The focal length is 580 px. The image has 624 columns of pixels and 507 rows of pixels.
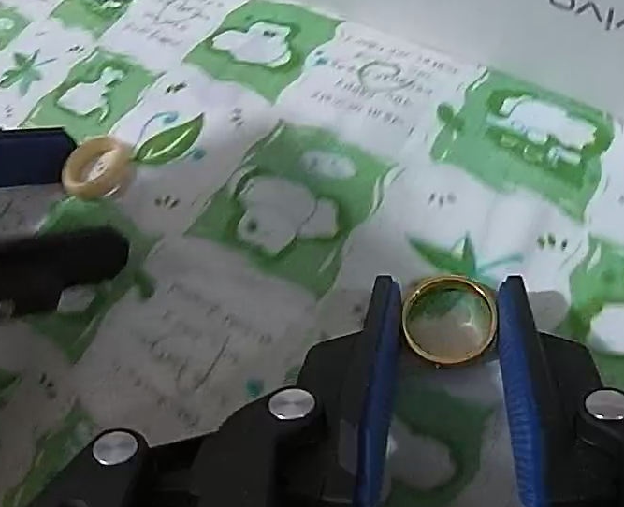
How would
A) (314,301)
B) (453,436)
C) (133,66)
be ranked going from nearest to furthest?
(453,436), (314,301), (133,66)

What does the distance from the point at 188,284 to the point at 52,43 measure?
0.137 metres

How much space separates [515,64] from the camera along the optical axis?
14.9 cm

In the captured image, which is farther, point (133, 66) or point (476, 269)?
point (133, 66)

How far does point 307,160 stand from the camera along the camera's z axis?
15.6 cm

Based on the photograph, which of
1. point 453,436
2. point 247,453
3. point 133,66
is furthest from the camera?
point 133,66

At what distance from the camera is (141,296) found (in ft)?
0.475

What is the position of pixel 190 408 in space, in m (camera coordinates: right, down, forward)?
(-0.029, 0.036, 0.127)

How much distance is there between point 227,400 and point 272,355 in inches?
0.58

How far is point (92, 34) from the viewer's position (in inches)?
8.22

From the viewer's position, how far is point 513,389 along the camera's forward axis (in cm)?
8.8

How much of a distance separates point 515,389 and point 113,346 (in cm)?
9.7

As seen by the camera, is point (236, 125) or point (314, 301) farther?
point (236, 125)

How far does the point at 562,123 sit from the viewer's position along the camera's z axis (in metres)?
0.145

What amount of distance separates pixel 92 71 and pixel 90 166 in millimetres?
51

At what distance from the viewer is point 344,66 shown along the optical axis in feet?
0.560

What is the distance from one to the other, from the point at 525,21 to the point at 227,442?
0.124m

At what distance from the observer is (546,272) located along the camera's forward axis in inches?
4.94

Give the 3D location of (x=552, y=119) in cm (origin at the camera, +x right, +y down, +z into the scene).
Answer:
(6.6, -3.7, 14.6)

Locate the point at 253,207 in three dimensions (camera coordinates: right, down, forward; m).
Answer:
(-0.016, -0.012, 0.152)

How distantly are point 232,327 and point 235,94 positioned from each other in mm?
78

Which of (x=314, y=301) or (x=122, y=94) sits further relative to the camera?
(x=122, y=94)

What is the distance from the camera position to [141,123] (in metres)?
0.177
